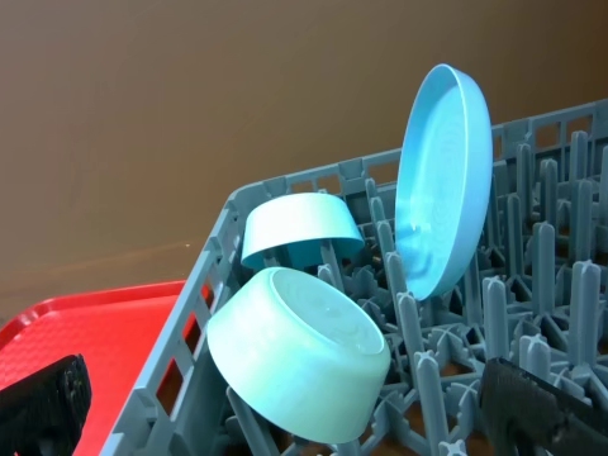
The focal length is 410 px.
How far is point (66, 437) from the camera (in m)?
0.09
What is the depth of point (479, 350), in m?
0.30
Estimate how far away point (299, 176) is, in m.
0.49
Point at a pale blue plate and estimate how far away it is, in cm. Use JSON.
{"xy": [445, 166], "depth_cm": 35.3}
